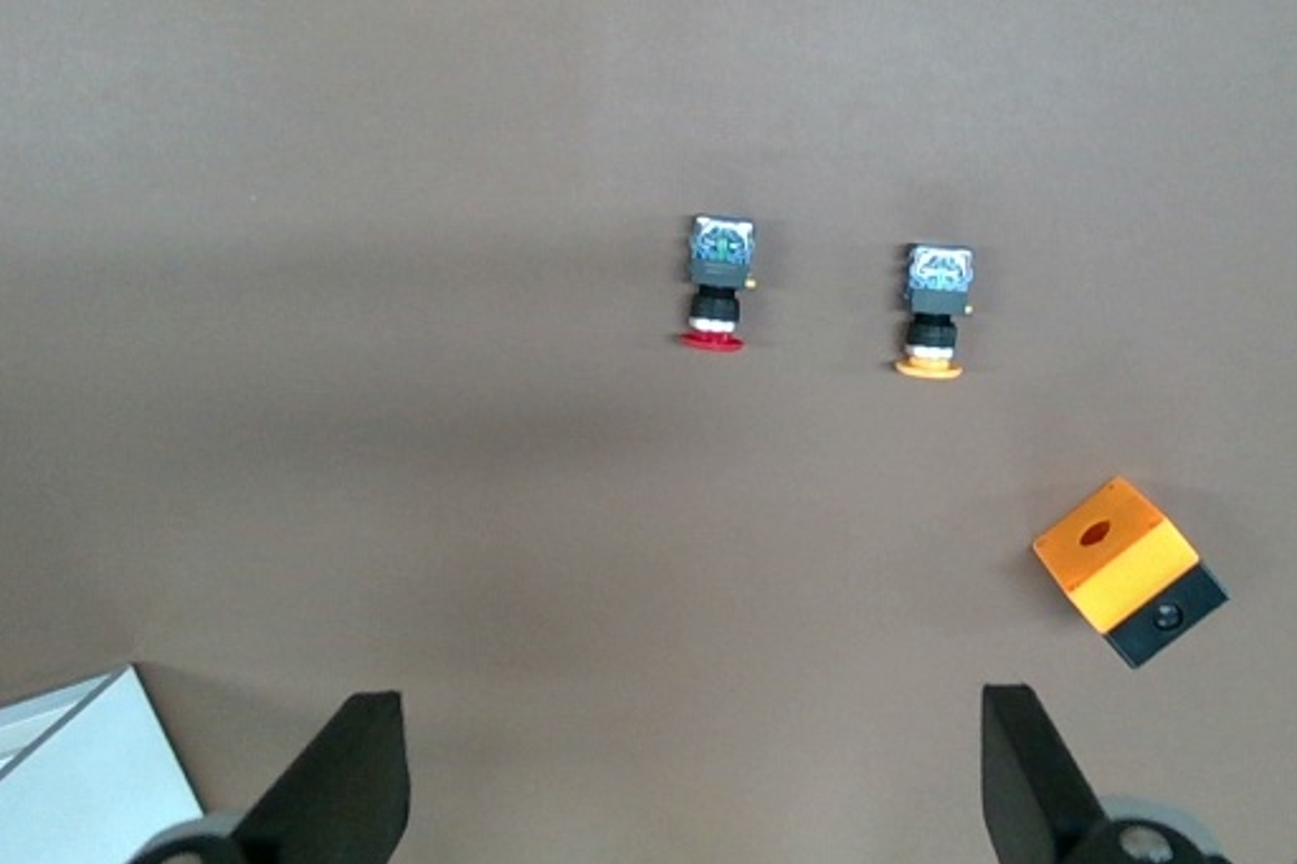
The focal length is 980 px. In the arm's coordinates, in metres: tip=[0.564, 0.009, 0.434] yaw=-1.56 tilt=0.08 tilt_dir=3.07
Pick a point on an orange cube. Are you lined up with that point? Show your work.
Orange cube: at (1126, 568)
Spot straight below the gripper: (737, 315)
Gap right in the image ≈ 0.218 m
Gap up in the image ≈ -0.140 m
Image right, in the arm's axes = (cos(yaw), sin(yaw)) = (cos(-1.56), sin(-1.56)) = (0.011, -1.000)
Image up, in the arm's axes = (-sin(yaw), cos(yaw)) = (1.000, 0.011)
Move = gap right * image right + gap up * image up = 0.218 * (0.011, -1.000) + (-0.140) * (1.000, 0.011) = (-0.138, -0.220) m
Target = tip + move = (0.564, 0.009) + (-0.138, -0.220) = (0.426, -0.211) m
Distance to move = sqrt((-0.138)^2 + (-0.220)^2) = 0.260 m
Lined up (within 0.02 m)? 0.260 >= 0.02, so no
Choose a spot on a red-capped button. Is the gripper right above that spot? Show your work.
Red-capped button: at (720, 285)
Spot straight below the gripper: (737, 315)
Gap right in the image ≈ -0.009 m
Gap up in the image ≈ 0.018 m
Image right, in the arm's axes = (cos(yaw), sin(yaw)) = (cos(-1.56), sin(-1.56)) = (0.011, -1.000)
Image up, in the arm's axes = (-sin(yaw), cos(yaw)) = (1.000, 0.011)
Move = gap right * image right + gap up * image up = -0.009 * (0.011, -1.000) + 0.018 * (1.000, 0.011) = (0.018, 0.009) m
Target = tip + move = (0.564, 0.009) + (0.018, 0.009) = (0.582, 0.018) m
Distance to move = sqrt(0.018^2 + 0.009^2) = 0.02012 m
Lined up (within 0.02 m)? 0.02012 >= 0.02, so no
